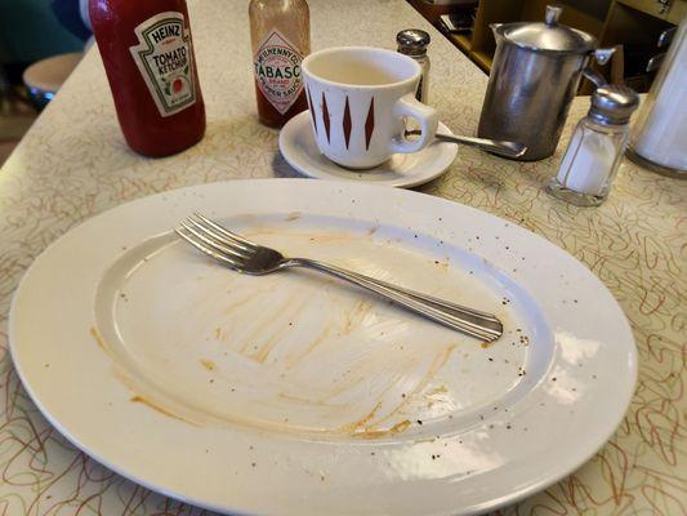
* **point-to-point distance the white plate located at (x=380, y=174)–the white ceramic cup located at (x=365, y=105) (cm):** 6.2
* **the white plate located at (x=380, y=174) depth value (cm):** 51.7
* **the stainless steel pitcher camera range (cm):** 51.2
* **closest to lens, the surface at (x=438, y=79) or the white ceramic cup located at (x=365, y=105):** white ceramic cup located at (x=365, y=105)
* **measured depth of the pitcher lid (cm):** 50.3
